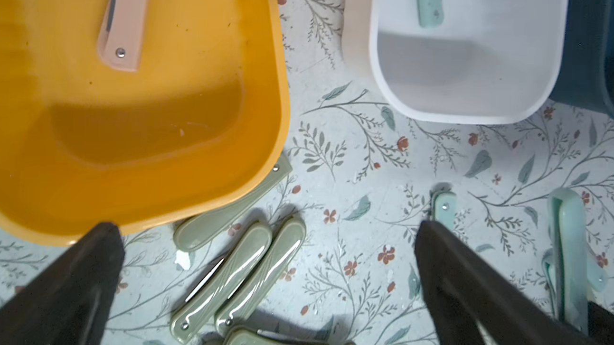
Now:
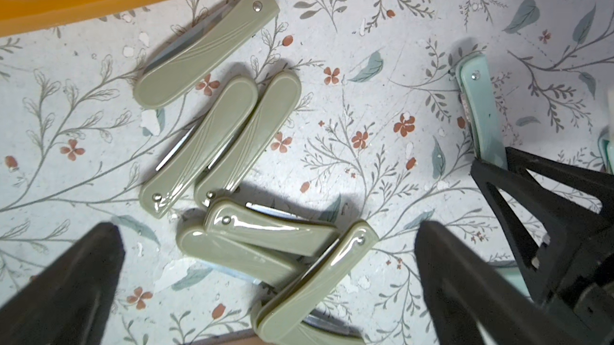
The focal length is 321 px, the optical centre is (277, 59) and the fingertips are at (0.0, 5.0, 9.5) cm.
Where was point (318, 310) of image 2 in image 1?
out of view
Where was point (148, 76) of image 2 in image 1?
[187, 225]
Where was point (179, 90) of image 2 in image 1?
[210, 237]
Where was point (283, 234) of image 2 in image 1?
out of view
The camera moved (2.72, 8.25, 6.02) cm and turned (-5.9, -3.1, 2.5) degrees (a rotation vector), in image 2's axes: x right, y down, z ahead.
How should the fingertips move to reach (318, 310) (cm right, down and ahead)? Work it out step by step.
In image 1: out of view, so can't triangulate
Estimated depth ≈ 23.5 cm
Right of the camera ≈ 3.1 cm
Down from the camera ≈ 17.3 cm
From the fingertips = (right, down, depth) - fingertips = (3.1, 17.3, 23.5) - (0.0, 5.0, 9.5) = (3.1, 12.3, 14.0) cm
Between the fingers? no
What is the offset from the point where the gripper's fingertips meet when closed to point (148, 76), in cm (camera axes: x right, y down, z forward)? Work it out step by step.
In image 1: (187, 225)
Lens distortion: small, but non-square pixels can throw off triangulation
Estimated depth ≈ 18.9 cm
Right of the camera = (x - centre x) · depth / focal length = (148 - 277) · 18.9 / 321 = -7.6 cm
Down from the camera = (y - centre y) · depth / focal length = (76 - 59) · 18.9 / 321 = 1.0 cm
From the fingertips = (right, down, depth) - fingertips = (-7.6, 1.0, 18.9) - (0.0, 5.0, 9.5) = (-7.6, -4.0, 9.4) cm
Between the fingers? no
